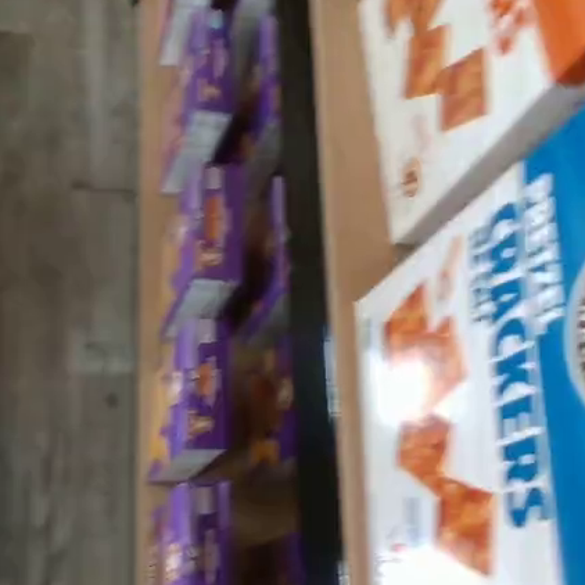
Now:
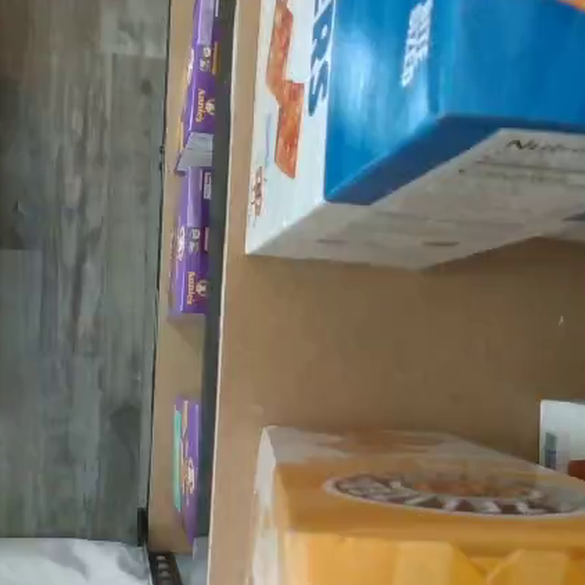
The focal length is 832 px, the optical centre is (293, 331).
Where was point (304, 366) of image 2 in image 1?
out of view
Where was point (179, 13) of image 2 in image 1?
[146, 333]
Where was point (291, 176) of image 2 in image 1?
[482, 572]
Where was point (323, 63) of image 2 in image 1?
[534, 486]
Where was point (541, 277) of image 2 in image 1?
out of view
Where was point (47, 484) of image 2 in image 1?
out of view
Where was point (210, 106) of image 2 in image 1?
[199, 424]
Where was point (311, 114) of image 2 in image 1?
[517, 527]
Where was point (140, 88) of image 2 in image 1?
[107, 401]
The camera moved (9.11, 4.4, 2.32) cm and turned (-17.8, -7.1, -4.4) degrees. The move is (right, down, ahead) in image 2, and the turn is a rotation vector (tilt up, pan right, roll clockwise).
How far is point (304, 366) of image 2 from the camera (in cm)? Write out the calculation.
Match in image 1: out of view, so can't triangulate
Estimated depth ~ 33.8 cm
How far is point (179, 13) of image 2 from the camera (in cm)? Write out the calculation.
Match in image 1: (146, 333)
Lens distortion: small
Corrected for the turn = (146, 333) rotated by (17.8, 7.1, 4.4) degrees = (257, 60)
Shift in x = 257 - 179 = 78 px
Pixels from centre = 257 - 293 = -36 px
Depth = (focal length * move right - pixels from centre * move ahead) / shift = (832 * 9.11 - (-36) * 2.32) / 78 = (7579.52 - (-83.52)) / 78 = 7663.04 / 78 = 98.2 cm
